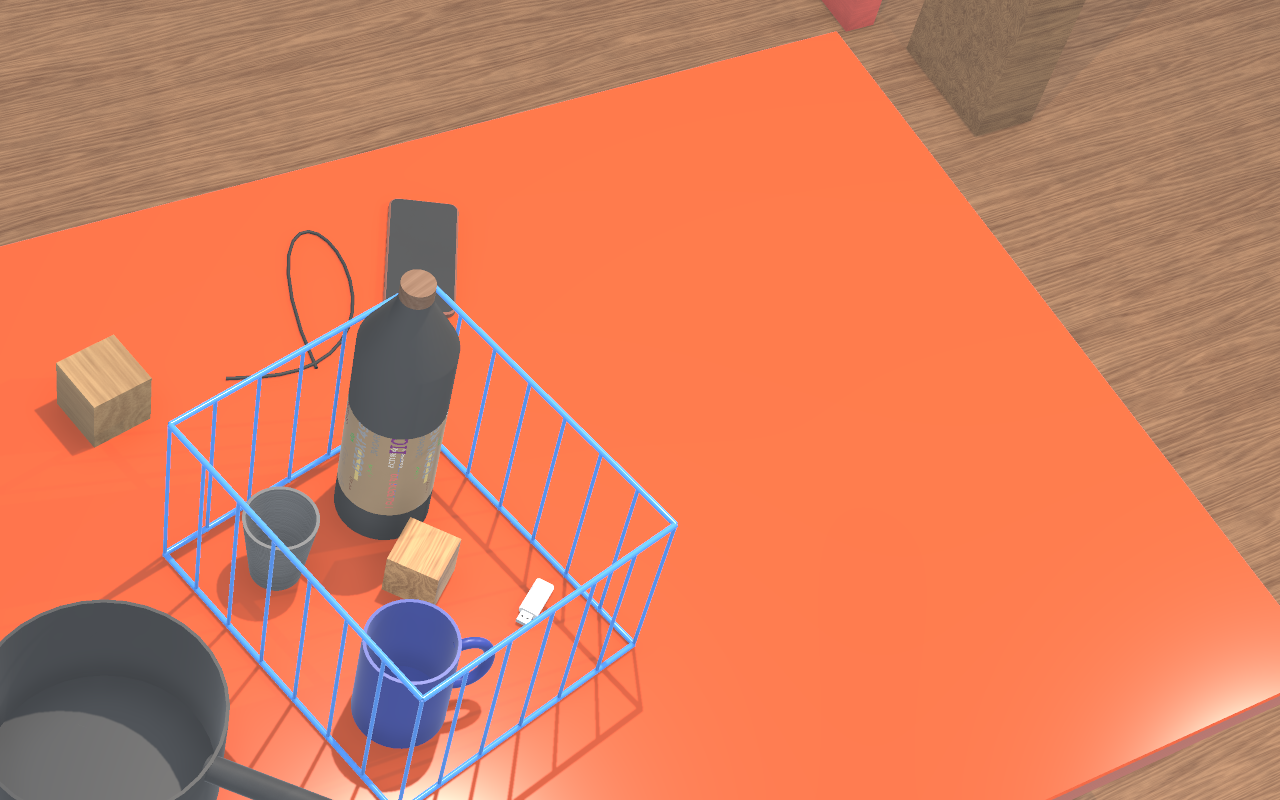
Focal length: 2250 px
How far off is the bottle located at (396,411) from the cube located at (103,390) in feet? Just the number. 1.0
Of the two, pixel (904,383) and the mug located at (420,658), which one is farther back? pixel (904,383)
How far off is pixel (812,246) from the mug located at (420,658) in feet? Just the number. 2.2
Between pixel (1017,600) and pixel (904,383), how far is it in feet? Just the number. 0.9
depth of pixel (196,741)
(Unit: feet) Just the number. 6.2
